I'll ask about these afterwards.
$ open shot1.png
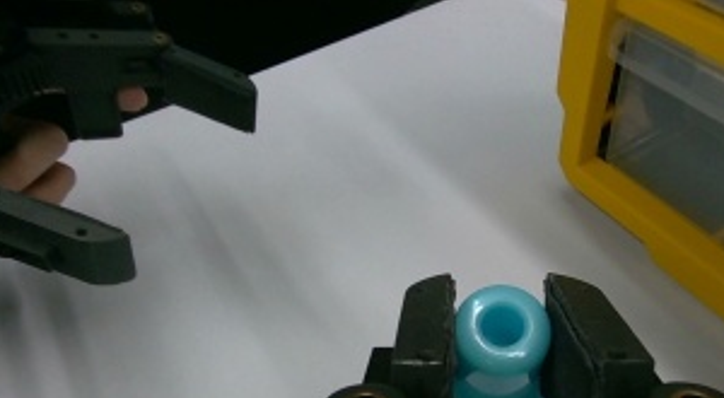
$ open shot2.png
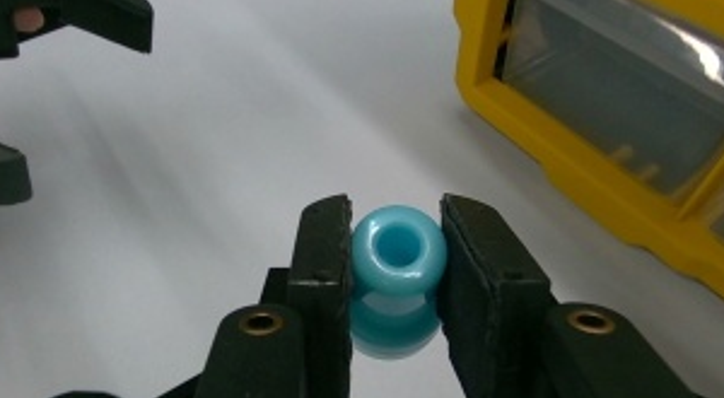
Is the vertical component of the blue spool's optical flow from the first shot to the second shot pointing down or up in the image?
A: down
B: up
B
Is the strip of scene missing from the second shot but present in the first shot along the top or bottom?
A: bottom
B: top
B
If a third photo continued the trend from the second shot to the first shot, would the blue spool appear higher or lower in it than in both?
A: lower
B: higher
A
